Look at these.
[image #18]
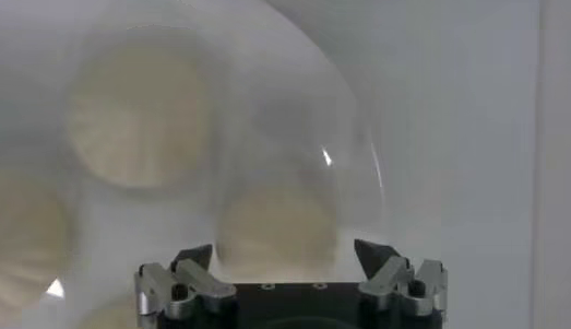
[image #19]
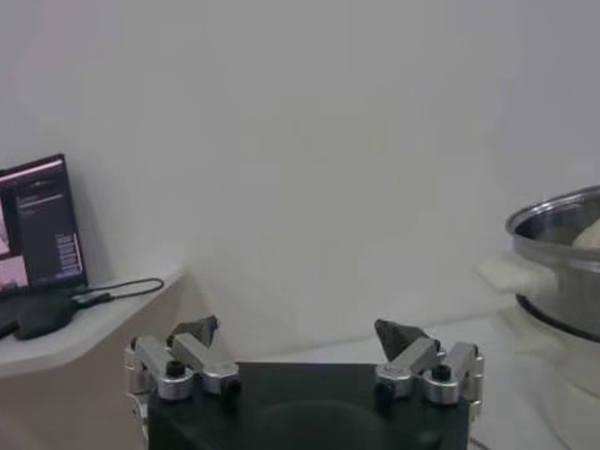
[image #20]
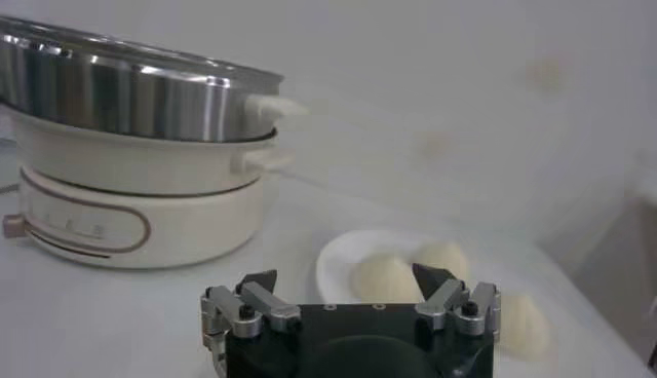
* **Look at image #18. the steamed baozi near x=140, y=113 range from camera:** 21.2 centimeters
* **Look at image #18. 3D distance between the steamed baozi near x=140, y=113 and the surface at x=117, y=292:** 10.9 centimeters
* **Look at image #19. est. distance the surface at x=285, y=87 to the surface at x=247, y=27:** 12.0 centimeters
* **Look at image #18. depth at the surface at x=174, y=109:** 21.8 centimeters
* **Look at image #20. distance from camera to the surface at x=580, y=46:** 59.7 centimeters
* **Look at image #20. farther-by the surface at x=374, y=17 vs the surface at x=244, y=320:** 52.0 centimeters
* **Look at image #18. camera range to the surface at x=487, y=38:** 31.7 centimeters
